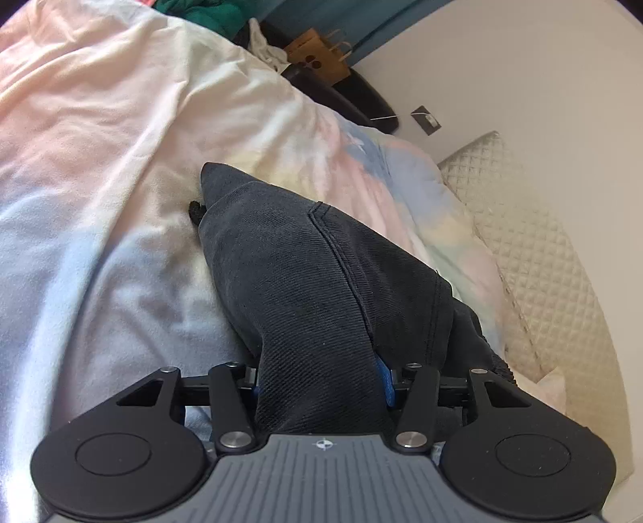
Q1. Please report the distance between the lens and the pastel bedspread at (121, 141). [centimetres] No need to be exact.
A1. approximately 19 cm

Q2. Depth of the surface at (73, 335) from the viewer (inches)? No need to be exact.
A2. approximately 4 in

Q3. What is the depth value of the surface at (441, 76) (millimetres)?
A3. approximately 1173 mm

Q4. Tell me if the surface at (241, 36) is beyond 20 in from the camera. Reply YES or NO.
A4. YES

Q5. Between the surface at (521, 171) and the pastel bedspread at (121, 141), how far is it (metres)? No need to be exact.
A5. approximately 1.28 m

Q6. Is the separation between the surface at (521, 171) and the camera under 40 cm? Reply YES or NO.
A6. NO

